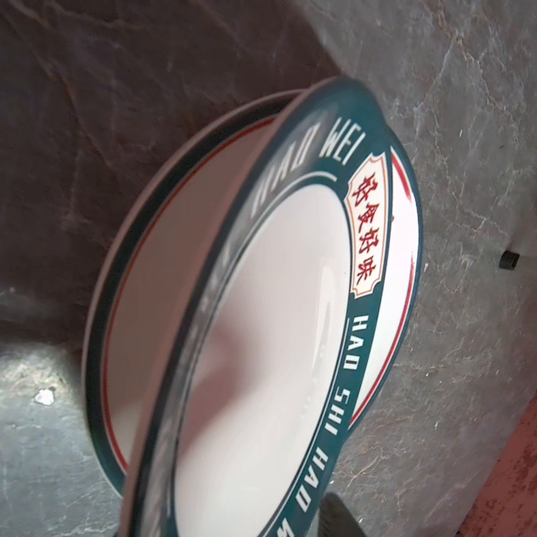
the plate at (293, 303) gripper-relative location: right 2cm / up 3cm / forward 6cm
